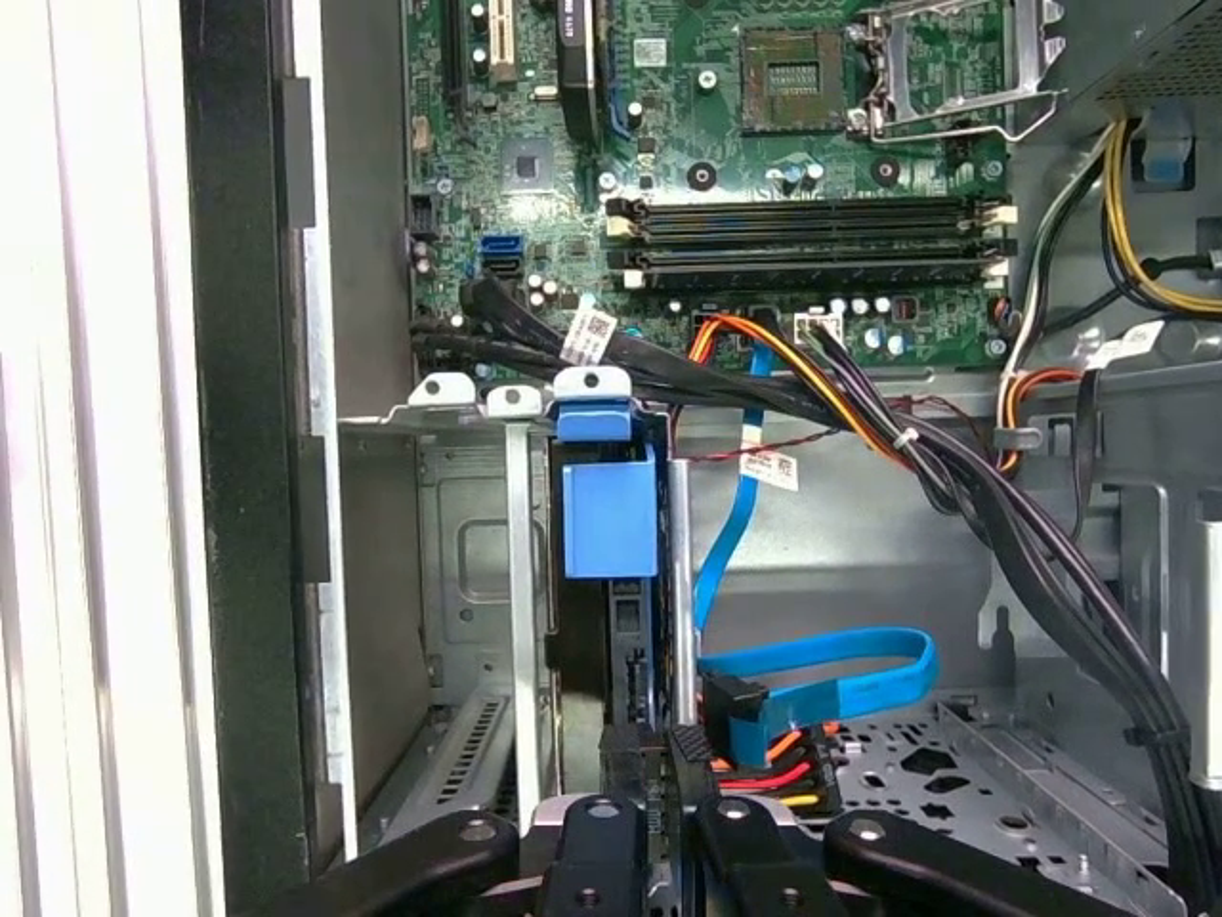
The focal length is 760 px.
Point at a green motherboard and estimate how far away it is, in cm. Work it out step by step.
Pixel: (728, 96)
Opposite edges: (409, 184), (1005, 184)
Span in the image = 1005 - 409 = 596 px
Physical span ≈ 24.5 cm
Depth = focal length * physical span / span in the image = 760 * 24.5 / 596 = 31.2 cm
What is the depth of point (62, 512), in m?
0.339
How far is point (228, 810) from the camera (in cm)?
16.0
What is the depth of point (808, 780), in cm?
18.2
